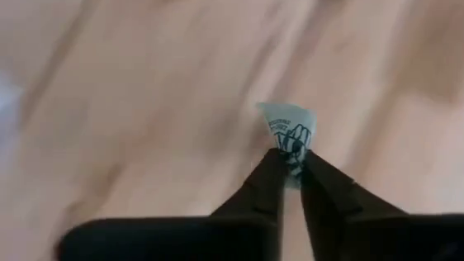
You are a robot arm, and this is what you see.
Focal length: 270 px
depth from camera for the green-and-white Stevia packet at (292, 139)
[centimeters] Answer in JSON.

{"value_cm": 10.6}

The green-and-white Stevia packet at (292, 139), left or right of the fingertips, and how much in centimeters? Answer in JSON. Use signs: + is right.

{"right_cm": -0.1}

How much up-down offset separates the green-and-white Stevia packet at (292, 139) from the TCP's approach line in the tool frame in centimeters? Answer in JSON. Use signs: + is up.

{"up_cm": 0.9}

